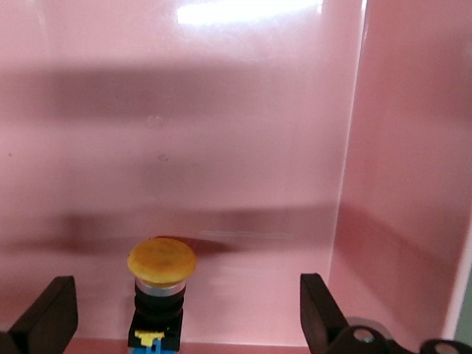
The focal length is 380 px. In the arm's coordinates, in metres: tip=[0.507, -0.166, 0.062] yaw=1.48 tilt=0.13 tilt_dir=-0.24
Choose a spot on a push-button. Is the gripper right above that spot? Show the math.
Push-button: at (160, 290)
Spot straight below the gripper: (196, 214)
Error right in the picture ≈ -0.018 m
Error up in the picture ≈ -0.030 m
Picture right, in the arm's axes = (cos(yaw), sin(yaw)) = (cos(1.48), sin(1.48)) = (0.091, 0.996)
Picture up, in the arm's axes = (-sin(yaw), cos(yaw)) = (-0.996, 0.091)
Move = error right × picture right + error up × picture up = -0.018 × (0.091, 0.996) + (-0.030) × (-0.996, 0.091) = (0.028, -0.021) m
Target = tip + move = (0.507, -0.166) + (0.028, -0.021) = (0.535, -0.187) m
Length of the move = √(0.028² + (-0.021)²) = 0.035 m
Lined up (within 0.02 m)? 0.035 ≥ 0.02, so no
